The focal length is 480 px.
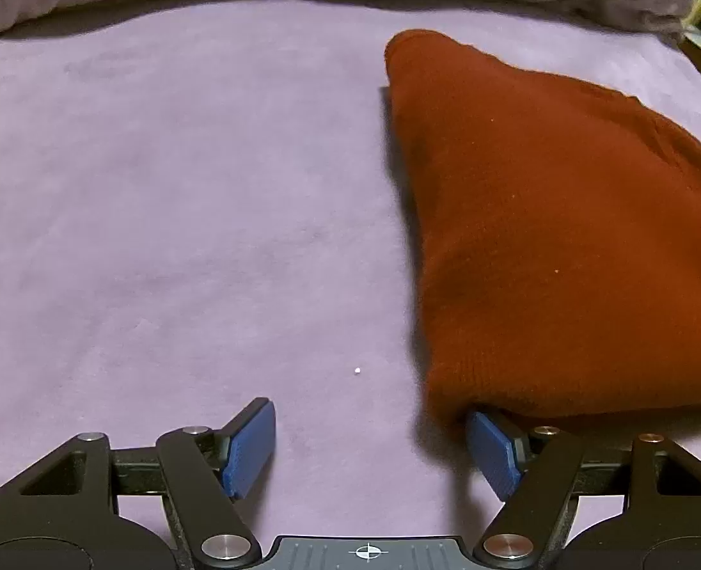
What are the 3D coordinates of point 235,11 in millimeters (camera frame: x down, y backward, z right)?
(-259, -392, -111)

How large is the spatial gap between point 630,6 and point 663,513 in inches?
25.15

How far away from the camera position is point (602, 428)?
15.9cm

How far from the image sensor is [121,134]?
26.9cm

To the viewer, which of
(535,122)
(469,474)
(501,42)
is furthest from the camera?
(501,42)

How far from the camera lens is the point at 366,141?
0.28 meters

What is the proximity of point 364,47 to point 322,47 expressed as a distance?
0.04m

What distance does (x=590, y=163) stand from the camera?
18.0 centimetres

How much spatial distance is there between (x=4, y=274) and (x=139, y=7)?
34.9 cm

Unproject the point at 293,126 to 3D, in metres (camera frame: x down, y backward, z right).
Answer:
(-0.096, -0.280, -0.035)

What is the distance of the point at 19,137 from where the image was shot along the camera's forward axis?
0.874 feet

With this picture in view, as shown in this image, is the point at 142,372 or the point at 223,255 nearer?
the point at 142,372

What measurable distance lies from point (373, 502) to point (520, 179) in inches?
4.96

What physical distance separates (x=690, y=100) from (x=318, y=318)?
482mm

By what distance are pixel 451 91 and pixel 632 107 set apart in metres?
0.15

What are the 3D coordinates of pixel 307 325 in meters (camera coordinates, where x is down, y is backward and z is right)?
(0.016, -0.192, -0.017)

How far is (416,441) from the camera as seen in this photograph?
0.543 ft

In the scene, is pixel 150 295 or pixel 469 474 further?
pixel 150 295

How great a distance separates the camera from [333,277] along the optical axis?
0.684ft

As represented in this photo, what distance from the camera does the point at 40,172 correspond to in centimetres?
24.6

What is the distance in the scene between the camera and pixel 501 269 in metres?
0.14

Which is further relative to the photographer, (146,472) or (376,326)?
(376,326)

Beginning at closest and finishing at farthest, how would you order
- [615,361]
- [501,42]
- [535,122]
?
[615,361]
[535,122]
[501,42]
